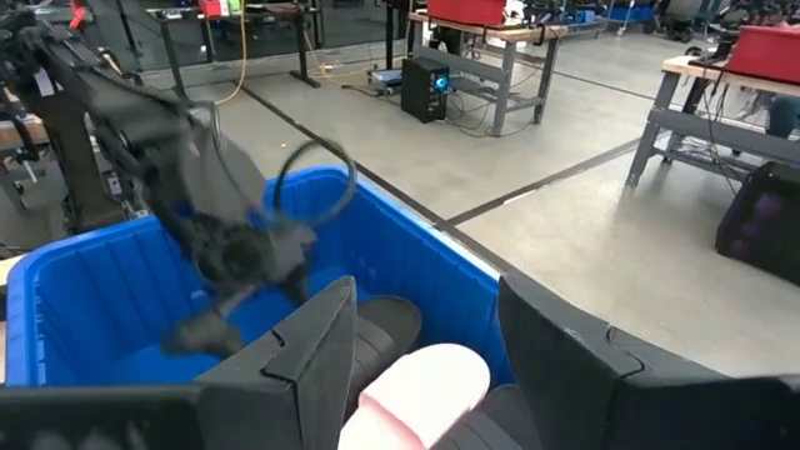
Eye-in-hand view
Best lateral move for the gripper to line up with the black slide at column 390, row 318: left.
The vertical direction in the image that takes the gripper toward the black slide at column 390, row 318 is down.
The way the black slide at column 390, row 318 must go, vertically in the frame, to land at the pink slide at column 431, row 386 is down.
